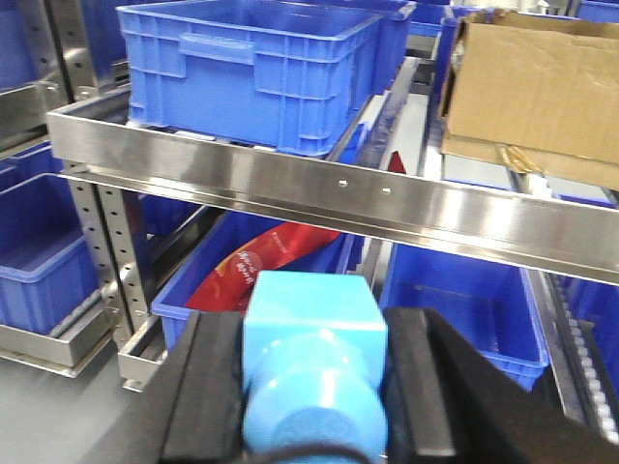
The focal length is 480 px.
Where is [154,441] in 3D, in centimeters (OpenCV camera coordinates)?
(-2.2, 3.3, 7.2)

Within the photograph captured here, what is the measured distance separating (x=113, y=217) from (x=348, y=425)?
3.446 feet

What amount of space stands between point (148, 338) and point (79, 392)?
1.662 feet

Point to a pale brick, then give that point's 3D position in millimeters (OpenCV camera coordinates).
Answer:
[315, 319], at (2, 21, 98)

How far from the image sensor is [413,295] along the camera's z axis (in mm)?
1497

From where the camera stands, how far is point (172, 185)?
75.8cm

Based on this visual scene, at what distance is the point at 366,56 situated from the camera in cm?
87.9

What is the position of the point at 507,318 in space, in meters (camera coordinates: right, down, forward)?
(0.537, 0.273, 1.301)

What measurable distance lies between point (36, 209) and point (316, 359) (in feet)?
5.672

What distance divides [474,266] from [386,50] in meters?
0.747

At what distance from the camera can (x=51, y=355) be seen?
3.907 feet

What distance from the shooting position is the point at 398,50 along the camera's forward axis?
105.4 centimetres

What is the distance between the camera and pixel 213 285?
1.176m

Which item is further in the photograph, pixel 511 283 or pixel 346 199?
pixel 511 283

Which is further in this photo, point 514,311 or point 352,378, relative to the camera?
point 514,311

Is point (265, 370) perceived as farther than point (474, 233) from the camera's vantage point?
No

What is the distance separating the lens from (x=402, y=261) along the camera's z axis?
151.0 cm

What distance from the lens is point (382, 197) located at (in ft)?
2.160
